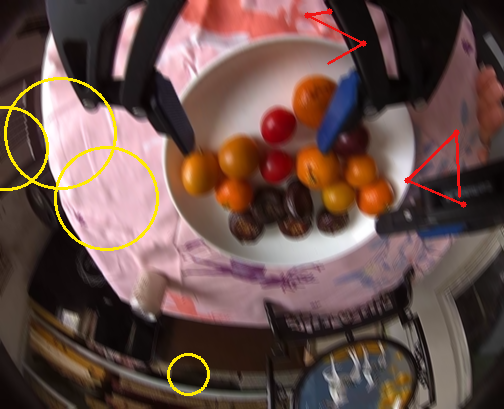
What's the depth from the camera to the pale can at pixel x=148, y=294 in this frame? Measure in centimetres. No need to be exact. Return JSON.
{"result_cm": 28}
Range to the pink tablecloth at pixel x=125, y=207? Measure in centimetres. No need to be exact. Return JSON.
{"result_cm": 22}
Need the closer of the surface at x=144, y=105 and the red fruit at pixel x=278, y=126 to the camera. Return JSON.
{"result": "surface at x=144, y=105"}
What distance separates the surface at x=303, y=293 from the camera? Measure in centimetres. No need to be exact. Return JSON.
{"result_cm": 36}
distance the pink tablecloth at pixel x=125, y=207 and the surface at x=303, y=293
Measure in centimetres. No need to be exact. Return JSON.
{"result_cm": 36}
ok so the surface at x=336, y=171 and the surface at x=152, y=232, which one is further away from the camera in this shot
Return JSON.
{"result": "surface at x=152, y=232"}
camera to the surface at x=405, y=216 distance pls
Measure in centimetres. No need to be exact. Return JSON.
{"result_cm": 9}
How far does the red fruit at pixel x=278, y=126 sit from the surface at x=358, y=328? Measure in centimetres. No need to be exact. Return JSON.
{"result_cm": 47}
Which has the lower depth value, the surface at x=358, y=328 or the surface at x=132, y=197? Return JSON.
{"result": "surface at x=132, y=197"}
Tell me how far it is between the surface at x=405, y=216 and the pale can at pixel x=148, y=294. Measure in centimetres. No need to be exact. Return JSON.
{"result_cm": 38}
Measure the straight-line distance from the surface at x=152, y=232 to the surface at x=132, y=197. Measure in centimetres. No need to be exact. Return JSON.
{"result_cm": 6}
